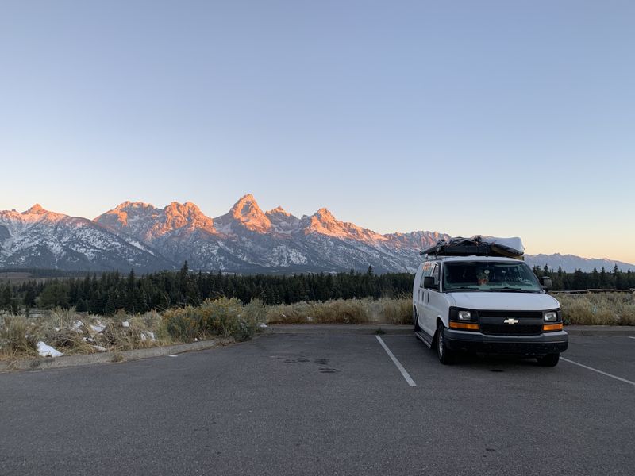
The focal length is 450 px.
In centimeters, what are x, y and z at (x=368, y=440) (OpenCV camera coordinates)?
(53, 212, 472)

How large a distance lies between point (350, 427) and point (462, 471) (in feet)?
4.82

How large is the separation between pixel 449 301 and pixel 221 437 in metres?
5.06

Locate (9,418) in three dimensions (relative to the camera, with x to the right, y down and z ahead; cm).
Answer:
(-372, 218, 545)

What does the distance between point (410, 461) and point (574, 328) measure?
11.0m

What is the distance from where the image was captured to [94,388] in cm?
683

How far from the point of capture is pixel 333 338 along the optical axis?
40.6 ft

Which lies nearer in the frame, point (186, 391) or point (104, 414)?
point (104, 414)

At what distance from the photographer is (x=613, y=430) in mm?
5121

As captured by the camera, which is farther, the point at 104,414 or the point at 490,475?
the point at 104,414

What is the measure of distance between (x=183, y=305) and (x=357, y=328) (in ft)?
19.2

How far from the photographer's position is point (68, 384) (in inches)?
278

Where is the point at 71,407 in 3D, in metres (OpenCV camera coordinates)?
(-3.20, 2.21, 5.89)

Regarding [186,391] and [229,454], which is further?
[186,391]

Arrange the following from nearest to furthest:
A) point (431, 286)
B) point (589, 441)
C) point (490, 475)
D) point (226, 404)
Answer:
point (490, 475), point (589, 441), point (226, 404), point (431, 286)

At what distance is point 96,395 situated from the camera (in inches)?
254

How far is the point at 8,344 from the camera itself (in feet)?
28.2

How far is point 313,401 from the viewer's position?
6195 millimetres

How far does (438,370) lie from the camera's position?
8.18 m

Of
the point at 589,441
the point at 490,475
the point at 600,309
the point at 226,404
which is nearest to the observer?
the point at 490,475

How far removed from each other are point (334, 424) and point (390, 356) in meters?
4.56

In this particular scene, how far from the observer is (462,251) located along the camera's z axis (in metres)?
11.6

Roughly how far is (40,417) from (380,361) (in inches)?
230
